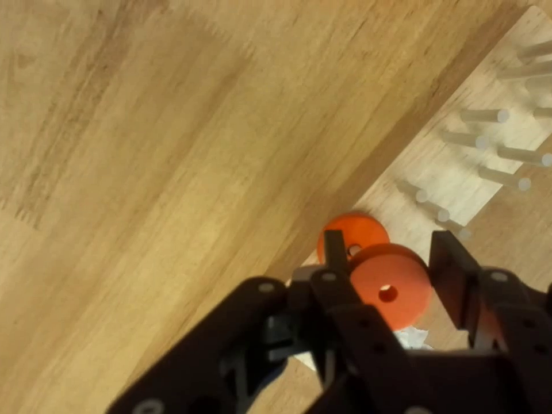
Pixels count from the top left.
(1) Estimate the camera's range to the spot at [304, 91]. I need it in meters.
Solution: 0.21 meters
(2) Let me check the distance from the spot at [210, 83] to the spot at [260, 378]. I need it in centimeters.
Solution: 15 centimeters
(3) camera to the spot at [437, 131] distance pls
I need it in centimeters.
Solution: 21 centimeters
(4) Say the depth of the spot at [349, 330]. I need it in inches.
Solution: 4 inches
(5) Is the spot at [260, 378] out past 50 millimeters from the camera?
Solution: yes
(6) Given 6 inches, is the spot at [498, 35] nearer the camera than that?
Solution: no
